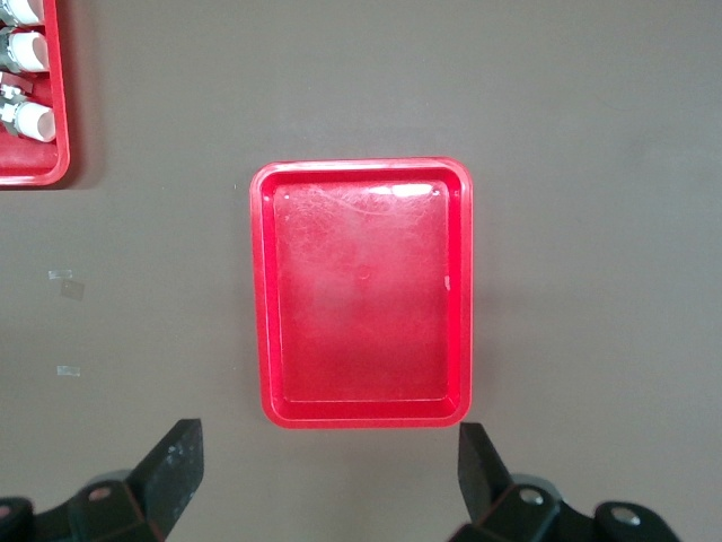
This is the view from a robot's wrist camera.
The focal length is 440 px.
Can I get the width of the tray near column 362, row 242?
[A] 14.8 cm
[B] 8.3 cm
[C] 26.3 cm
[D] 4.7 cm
[C]
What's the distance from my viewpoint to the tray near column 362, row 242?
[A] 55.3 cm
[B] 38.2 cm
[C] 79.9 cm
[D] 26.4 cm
[A]
